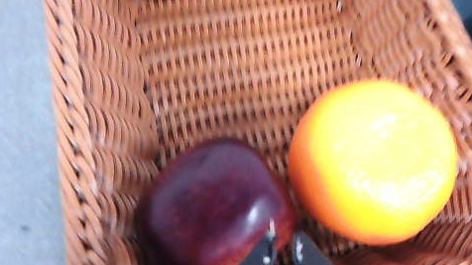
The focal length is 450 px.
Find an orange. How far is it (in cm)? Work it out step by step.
Location: (373, 155)
Edge pixels: (304, 115), (442, 207)
Size in pixels = sqrt((442 - 304)^2 + (207 - 115)^2) = 166 px
Physical size: about 7.3 cm
Depth = focal length * physical size / size in pixels = 450 * 7.3 / 166 = 19.8 cm
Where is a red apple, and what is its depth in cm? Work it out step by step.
Location: (210, 204)
Edge pixels: (144, 256), (273, 174)
Size in pixels = sqrt((273 - 144)^2 + (256 - 174)^2) = 153 px
Physical size: about 6.1 cm
Depth = focal length * physical size / size in pixels = 450 * 6.1 / 153 = 17.9 cm
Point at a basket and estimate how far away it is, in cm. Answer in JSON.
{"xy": [228, 56], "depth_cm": 27.3}
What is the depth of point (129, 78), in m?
0.240
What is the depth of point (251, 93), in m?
0.263
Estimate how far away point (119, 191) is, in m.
0.195
